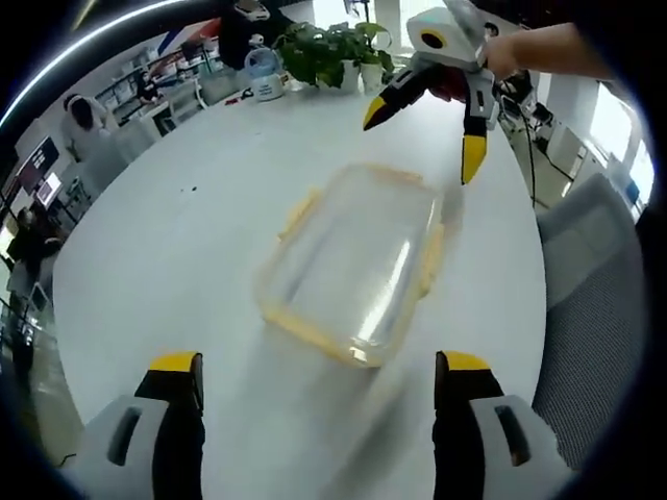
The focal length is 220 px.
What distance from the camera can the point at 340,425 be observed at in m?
0.141

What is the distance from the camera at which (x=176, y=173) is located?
40.5 centimetres

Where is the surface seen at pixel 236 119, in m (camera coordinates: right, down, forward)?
(-0.285, -0.414, 0.555)

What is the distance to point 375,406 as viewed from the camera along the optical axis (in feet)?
0.488

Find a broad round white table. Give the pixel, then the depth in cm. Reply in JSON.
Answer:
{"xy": [155, 260], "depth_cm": 25.9}

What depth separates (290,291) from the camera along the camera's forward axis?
0.219 m

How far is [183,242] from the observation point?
27.3 cm

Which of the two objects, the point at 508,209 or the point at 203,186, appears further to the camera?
the point at 203,186

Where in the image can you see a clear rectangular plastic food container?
[359,260]

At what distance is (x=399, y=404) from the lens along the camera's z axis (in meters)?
0.147

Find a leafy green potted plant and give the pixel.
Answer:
[334,47]

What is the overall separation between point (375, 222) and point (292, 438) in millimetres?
246

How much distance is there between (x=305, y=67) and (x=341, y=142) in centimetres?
39.8

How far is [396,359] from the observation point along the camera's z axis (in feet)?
0.560

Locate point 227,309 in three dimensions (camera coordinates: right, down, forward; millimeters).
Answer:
(-105, 61, 211)

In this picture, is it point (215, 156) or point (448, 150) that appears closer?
point (448, 150)

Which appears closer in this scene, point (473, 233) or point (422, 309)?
point (422, 309)

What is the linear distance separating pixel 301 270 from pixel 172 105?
315.5 cm

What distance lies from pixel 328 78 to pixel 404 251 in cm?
62.1

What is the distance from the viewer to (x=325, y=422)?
144 mm
